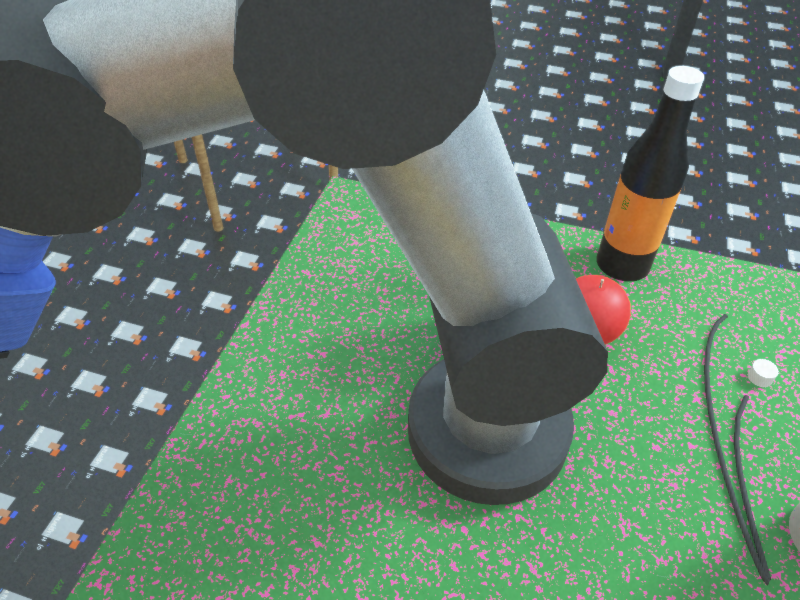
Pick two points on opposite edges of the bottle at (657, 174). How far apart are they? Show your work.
Physical size ≈ 5.7 cm
Opposite edges: (624, 163), (682, 182)
Size in pixels = √((682 - 624)² + (182 - 163)²) = 61 px
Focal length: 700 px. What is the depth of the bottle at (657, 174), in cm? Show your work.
Depth = focal length · physical size / size in pixels = 700 · 5.7 / 61 = 65.4 cm
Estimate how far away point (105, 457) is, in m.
1.57
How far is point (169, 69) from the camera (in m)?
0.33
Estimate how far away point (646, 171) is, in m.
0.67
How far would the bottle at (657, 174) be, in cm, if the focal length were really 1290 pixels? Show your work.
Depth = focal length · physical size / size in pixels = 1290 · 5.7 / 61 = 120.5 cm
